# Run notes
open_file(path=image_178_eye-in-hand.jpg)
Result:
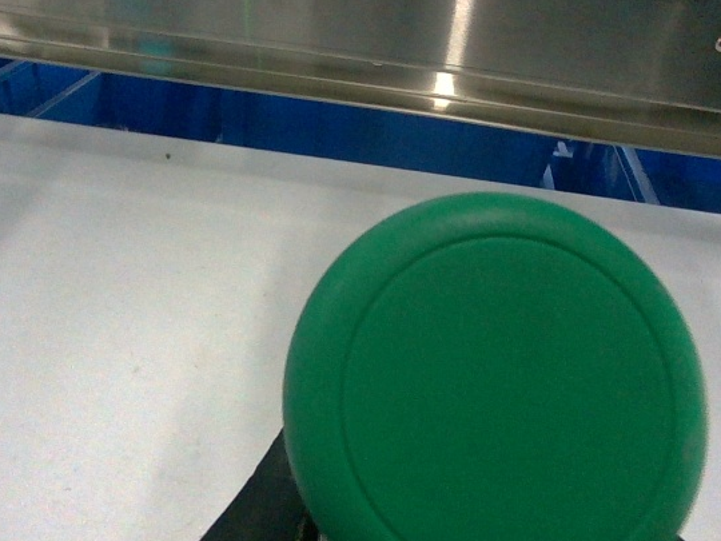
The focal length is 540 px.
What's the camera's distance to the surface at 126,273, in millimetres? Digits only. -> 365
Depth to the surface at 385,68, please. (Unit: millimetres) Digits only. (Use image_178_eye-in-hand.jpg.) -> 366
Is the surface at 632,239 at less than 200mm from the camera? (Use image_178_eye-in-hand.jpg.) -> No.
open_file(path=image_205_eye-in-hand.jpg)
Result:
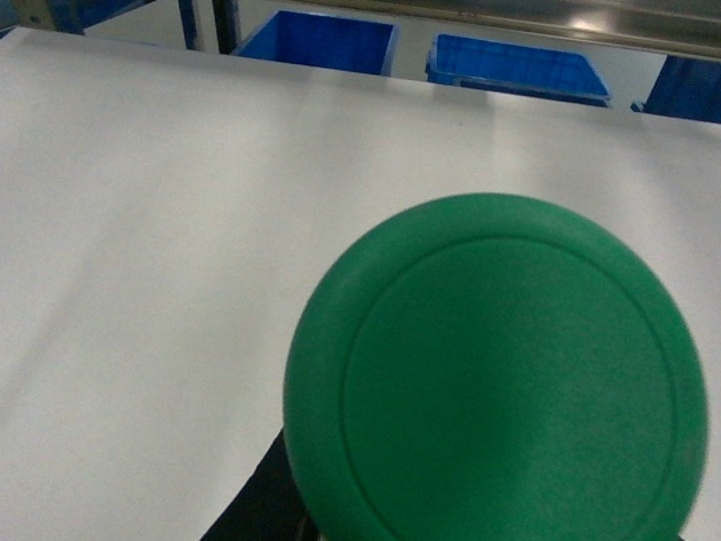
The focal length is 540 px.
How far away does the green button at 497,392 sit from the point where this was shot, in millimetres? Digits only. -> 64
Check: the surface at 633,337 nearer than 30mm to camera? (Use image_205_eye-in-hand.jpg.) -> No.
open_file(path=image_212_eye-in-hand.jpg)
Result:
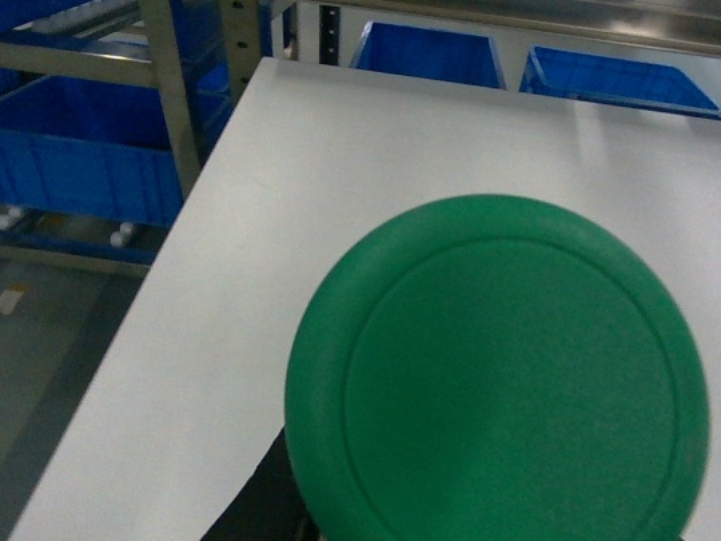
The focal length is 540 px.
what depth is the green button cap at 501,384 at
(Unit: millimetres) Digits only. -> 66
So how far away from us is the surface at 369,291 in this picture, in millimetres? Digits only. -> 68
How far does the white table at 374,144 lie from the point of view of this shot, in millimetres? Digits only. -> 486
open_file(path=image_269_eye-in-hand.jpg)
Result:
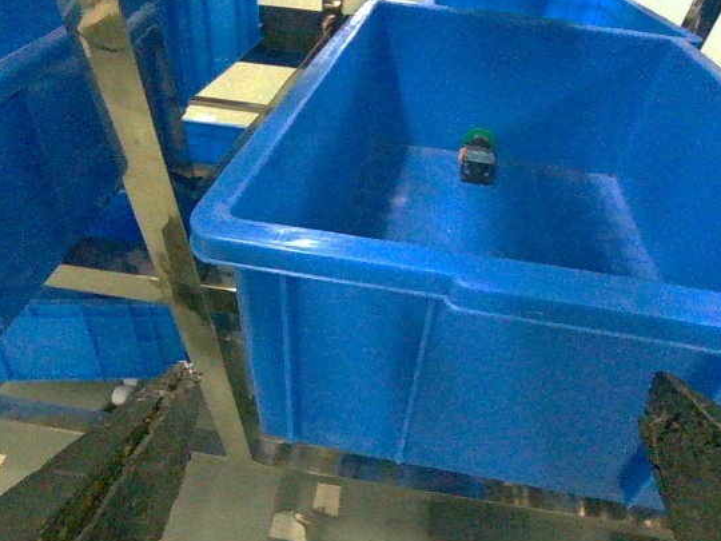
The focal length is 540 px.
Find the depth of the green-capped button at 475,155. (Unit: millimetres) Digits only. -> 615
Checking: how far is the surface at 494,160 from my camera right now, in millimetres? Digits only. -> 620
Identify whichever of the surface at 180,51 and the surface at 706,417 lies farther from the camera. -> surface at 180,51
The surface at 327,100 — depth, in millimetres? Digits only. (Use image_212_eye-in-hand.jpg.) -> 527
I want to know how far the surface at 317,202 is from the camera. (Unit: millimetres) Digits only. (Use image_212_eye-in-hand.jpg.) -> 432
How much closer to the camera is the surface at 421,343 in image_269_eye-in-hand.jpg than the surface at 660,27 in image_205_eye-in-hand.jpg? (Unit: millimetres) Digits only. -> 201
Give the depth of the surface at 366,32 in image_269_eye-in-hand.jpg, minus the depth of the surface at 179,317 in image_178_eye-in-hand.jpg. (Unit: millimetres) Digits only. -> 192
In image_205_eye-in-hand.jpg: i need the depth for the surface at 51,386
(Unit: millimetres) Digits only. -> 305
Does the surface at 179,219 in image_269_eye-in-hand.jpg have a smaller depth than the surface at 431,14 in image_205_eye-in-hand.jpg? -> Yes.
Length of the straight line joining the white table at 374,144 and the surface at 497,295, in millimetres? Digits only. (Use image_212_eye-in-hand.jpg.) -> 436
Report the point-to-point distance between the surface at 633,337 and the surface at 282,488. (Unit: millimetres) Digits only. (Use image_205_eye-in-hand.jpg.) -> 49
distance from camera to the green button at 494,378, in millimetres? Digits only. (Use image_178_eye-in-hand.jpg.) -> 60
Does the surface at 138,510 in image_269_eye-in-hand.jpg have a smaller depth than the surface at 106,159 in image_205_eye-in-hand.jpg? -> Yes.
